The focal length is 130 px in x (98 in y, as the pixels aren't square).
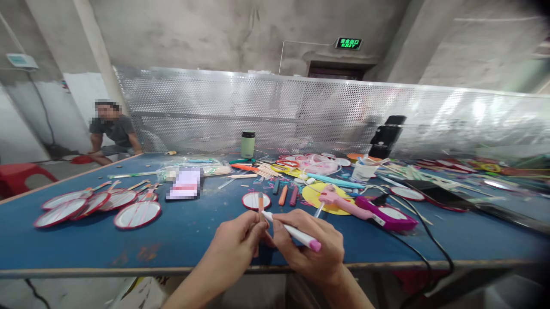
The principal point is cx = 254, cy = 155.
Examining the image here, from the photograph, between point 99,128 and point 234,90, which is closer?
point 234,90

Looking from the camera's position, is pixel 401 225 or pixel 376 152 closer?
pixel 401 225

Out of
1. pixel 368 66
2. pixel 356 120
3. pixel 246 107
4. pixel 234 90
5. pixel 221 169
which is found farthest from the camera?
pixel 368 66

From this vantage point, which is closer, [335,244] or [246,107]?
[335,244]

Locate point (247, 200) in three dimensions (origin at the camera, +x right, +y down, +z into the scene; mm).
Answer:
(-17, 153, 341)

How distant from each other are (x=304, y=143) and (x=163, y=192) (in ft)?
2.805

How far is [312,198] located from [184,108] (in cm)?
71.6

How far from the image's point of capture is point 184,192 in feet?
1.187

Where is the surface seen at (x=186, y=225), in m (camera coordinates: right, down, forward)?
(-0.135, 0.186, 0.268)

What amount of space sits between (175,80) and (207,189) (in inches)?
24.02

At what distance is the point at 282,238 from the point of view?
0.539 feet

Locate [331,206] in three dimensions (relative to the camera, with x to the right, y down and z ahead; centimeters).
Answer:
(19.1, 16.6, 32.9)

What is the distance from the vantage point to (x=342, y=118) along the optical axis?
762 millimetres

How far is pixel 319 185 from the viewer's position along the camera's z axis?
0.437 m

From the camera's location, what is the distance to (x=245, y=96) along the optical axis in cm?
64.2

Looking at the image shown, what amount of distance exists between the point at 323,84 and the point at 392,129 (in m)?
0.447

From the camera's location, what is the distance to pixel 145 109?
615 millimetres

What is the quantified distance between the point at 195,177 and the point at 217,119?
1.453ft

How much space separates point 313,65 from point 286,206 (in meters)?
2.680

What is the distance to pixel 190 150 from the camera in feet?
2.663

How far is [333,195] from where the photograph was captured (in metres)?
0.347

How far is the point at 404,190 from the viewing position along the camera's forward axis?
1.405 feet

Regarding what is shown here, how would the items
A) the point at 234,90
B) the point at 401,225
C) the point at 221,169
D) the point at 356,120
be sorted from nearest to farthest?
the point at 401,225
the point at 221,169
the point at 234,90
the point at 356,120
